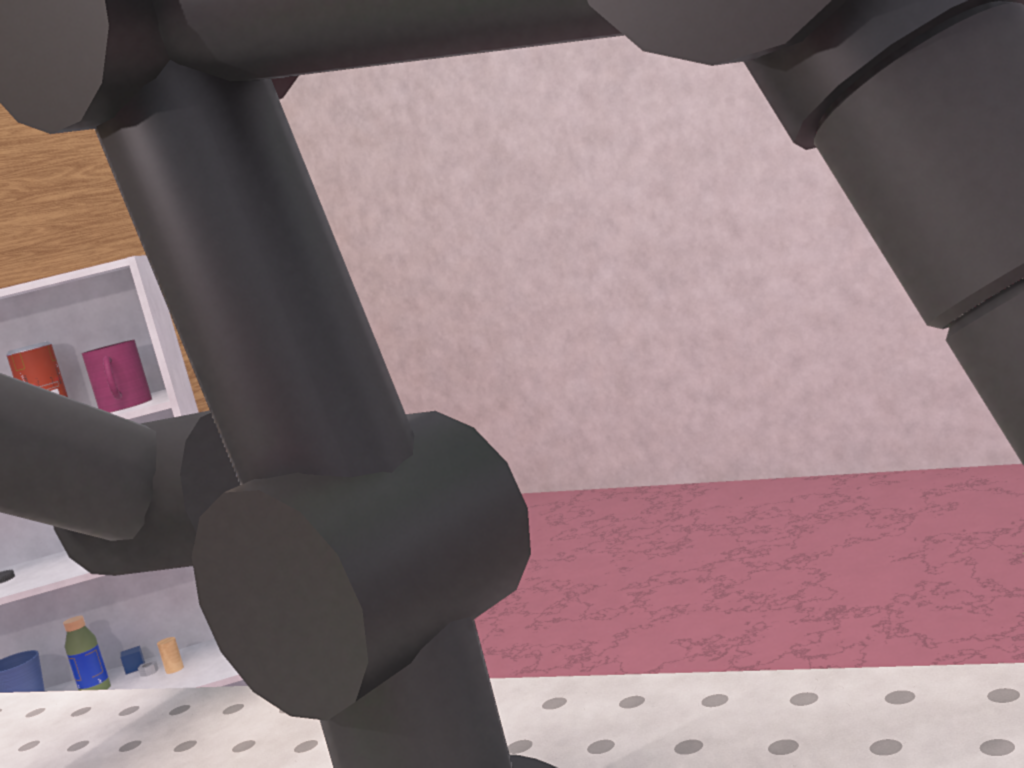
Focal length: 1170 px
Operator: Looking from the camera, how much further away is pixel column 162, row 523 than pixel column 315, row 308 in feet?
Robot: Approximately 1.0 feet.
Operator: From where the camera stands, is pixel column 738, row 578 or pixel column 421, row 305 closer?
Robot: Pixel column 738, row 578.
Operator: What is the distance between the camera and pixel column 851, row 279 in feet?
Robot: Approximately 10.8 feet.
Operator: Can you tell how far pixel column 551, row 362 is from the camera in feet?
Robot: Approximately 12.9 feet.
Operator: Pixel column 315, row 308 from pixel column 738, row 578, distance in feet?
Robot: Approximately 8.2 feet.
